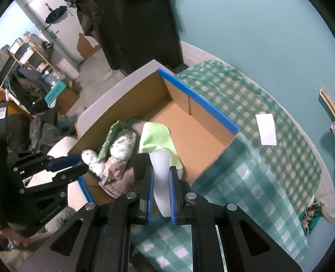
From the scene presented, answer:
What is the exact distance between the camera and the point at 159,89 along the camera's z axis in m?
0.332

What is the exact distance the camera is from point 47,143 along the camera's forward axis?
736 mm

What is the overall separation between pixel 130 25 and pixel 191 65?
64.7 cm

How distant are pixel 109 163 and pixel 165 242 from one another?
0.753 feet

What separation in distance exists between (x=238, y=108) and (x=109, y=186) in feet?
2.380

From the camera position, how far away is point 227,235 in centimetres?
5.2

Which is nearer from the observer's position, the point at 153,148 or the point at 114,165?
the point at 114,165

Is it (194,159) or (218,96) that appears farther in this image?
(218,96)

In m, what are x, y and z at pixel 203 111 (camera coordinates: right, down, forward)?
(0.073, -0.049, 0.264)

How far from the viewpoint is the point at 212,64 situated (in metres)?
0.771

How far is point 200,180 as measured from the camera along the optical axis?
0.929 ft

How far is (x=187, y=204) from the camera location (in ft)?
0.244

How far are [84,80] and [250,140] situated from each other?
2.169 metres

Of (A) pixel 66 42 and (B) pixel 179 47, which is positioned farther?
(A) pixel 66 42

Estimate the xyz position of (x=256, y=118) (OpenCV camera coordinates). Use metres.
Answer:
(0.495, -0.100, 0.622)

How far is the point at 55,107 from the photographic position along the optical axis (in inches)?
50.09

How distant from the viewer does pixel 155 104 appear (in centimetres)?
36.6
